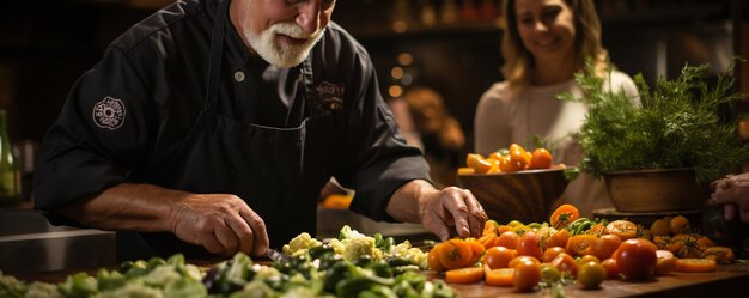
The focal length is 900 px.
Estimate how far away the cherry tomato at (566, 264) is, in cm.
198.6
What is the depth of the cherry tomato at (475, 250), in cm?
218.0
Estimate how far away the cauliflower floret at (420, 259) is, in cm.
223.0
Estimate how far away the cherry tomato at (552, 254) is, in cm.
212.9
